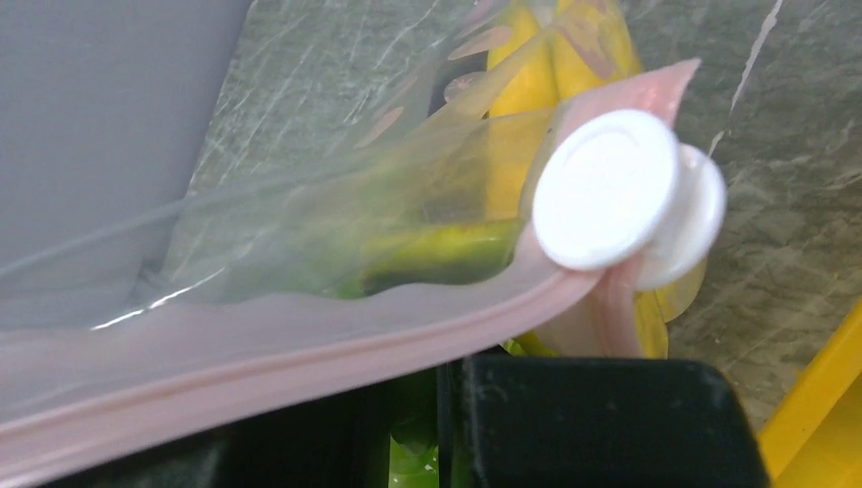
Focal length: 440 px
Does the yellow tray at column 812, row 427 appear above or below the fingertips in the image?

Below

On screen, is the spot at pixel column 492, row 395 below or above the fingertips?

Below

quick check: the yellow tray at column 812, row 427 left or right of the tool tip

Right

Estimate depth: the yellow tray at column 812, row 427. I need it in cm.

17.3 cm

